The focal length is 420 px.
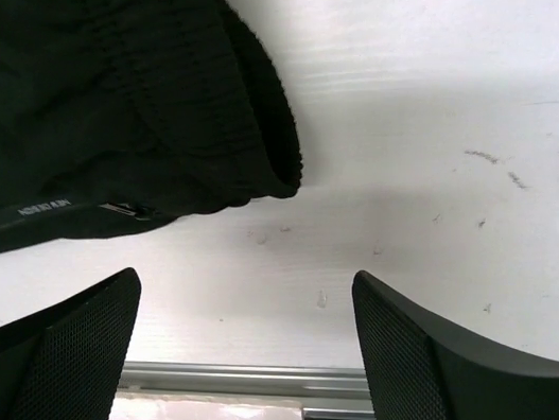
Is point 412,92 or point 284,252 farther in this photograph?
point 284,252

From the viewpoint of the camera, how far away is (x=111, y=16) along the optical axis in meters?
0.13

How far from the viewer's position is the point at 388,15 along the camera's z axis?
0.18 m

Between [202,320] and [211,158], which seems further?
[202,320]

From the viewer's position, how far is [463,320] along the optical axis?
0.24m

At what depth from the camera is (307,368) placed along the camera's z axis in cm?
27.8

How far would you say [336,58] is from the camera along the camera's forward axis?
18.8 cm

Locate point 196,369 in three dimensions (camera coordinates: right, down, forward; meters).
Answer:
(-0.060, 0.115, 0.293)

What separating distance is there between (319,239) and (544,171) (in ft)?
0.36

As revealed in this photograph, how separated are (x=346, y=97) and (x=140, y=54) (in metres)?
0.10

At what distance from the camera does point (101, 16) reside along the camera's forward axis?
0.13m

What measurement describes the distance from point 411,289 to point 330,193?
2.94 inches

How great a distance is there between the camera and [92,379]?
0.352 feet

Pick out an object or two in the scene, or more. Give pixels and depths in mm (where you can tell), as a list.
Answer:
- gathered waistband (188,88)
- small pale label (39,208): 224 mm

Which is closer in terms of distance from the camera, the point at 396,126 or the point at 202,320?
the point at 396,126

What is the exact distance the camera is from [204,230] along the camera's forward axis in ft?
0.78

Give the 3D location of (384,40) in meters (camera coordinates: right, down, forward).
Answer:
(0.045, -0.072, 0.183)

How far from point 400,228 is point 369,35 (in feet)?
0.31
